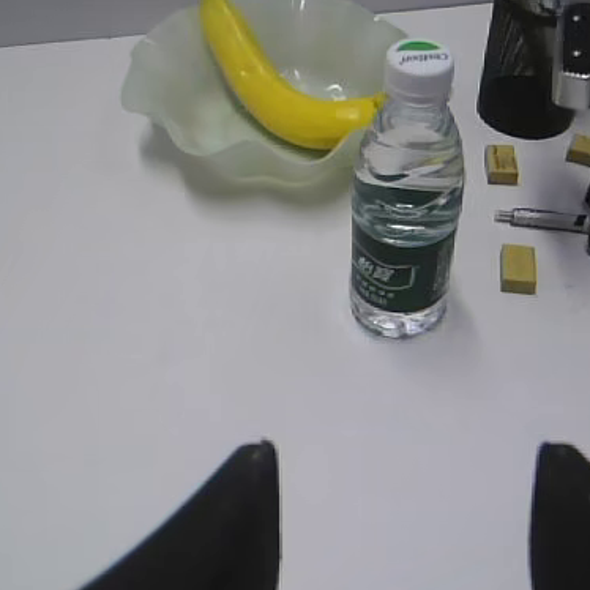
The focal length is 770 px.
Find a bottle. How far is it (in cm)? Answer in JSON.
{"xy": [409, 169], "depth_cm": 37.0}
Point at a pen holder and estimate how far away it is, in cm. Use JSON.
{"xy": [515, 93], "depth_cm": 58.0}
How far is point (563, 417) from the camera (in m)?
0.423
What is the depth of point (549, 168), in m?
0.576
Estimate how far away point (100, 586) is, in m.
0.080
